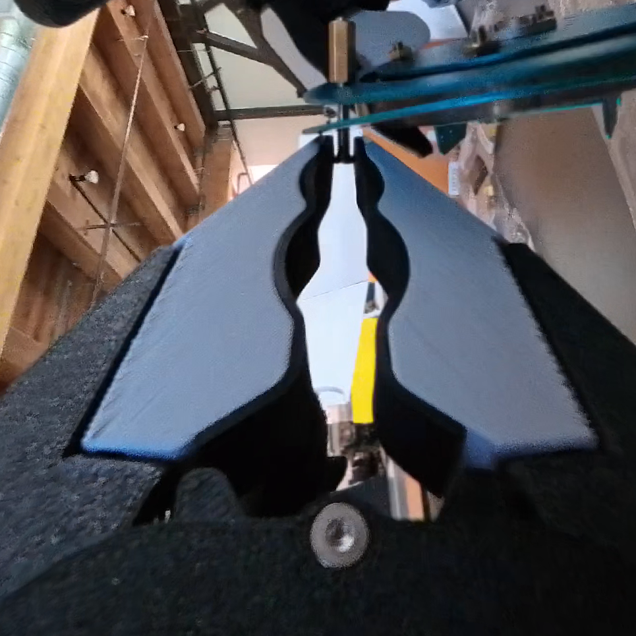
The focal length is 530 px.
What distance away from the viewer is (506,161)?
324 millimetres

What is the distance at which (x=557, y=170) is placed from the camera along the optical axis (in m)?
0.25

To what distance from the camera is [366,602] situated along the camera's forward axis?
5.5cm

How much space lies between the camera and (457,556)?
0.06 metres

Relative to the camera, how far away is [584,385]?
0.07 meters

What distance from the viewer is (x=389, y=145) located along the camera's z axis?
437mm
